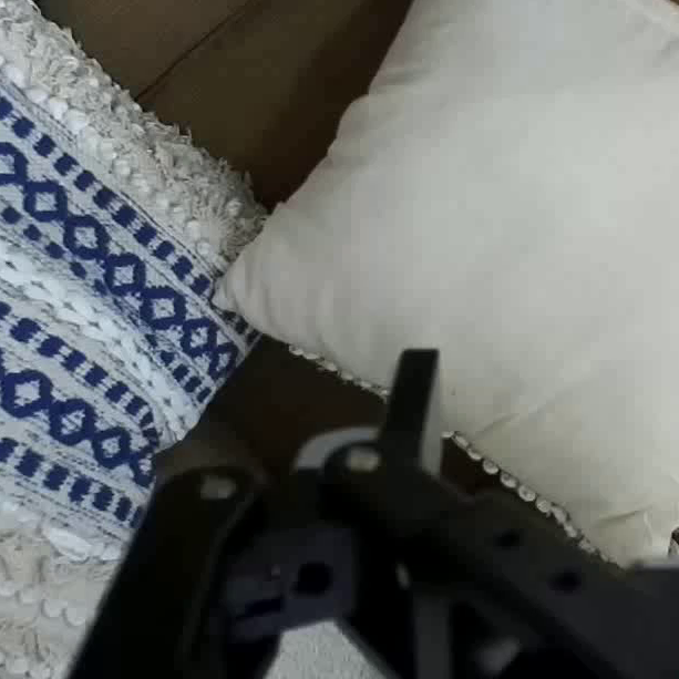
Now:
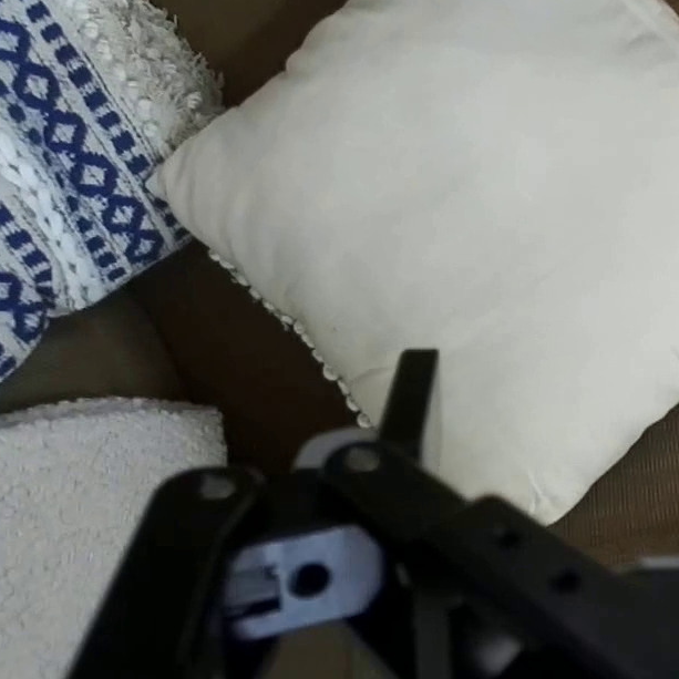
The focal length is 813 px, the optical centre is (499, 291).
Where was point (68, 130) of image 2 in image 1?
[127, 271]
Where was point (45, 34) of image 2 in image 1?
[79, 184]
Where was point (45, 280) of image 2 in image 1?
[149, 423]
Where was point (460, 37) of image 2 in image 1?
[504, 88]
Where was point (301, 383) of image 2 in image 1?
hidden
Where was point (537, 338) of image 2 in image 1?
[650, 350]
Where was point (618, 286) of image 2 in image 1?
out of view
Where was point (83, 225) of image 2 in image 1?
[166, 358]
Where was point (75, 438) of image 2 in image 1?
hidden
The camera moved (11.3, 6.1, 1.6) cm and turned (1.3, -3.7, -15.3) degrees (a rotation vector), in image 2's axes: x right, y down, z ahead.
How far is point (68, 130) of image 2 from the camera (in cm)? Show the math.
In image 1: (127, 271)
Lens distortion: small
With the camera's turn undone = (127, 271) rotated by (-1.3, 3.7, 15.3) degrees = (204, 202)
Parallax in x = 204 - 68 = 136 px
Pixels from centre = 204 - 499 = -295 px
Depth = (focal length * move right - pixels from centre * move ahead) / parallax = (813 * 11.3 - (-295) * 1.6) / 136 = (9186.9 - (-472)) / 136 = 9658.9 / 136 = 71.0 cm
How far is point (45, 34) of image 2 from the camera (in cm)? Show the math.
In image 1: (79, 184)
Lens distortion: small
With the camera's turn undone = (79, 184) rotated by (-1.3, 3.7, 15.3) degrees = (183, 109)
Parallax in x = 183 - 45 = 138 px
Pixels from centre = 183 - 499 = -316 px
Depth = (focal length * move right - pixels from centre * move ahead) / parallax = (813 * 11.3 - (-316) * 1.6) / 138 = (9186.9 - (-505.6)) / 138 = 9692.5 / 138 = 70.2 cm
